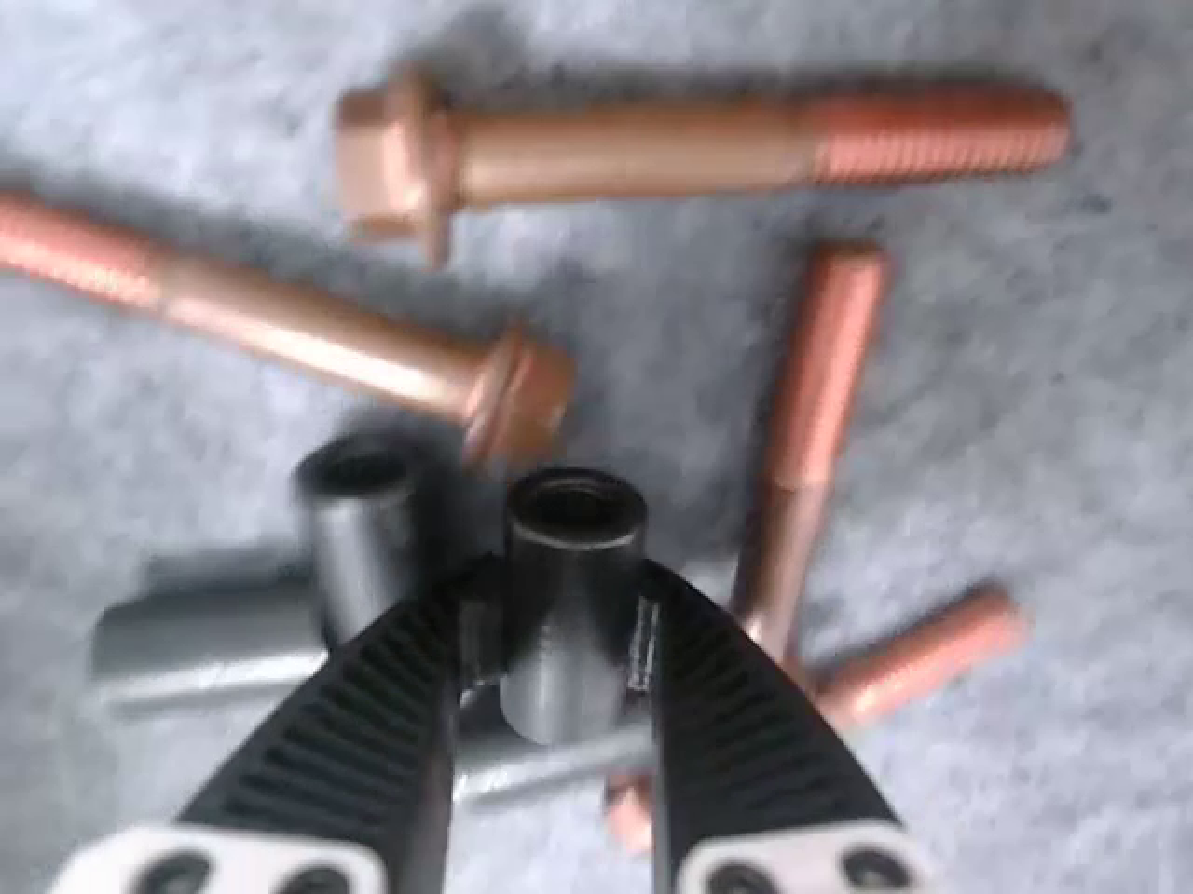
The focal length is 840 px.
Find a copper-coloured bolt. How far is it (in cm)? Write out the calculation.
Position in the image: (420, 162)
Endpoints: (338, 166), (922, 179)
Span in pixels = sqrt((922 - 338)^2 + (179 - 166)^2) = 584 px
Actual span: about 6.1 cm
Depth = focal length * actual span / span in pixels = 840 * 6.1 / 584 = 8.8 cm
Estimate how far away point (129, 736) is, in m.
0.15
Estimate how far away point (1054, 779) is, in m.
0.16
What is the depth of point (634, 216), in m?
0.10
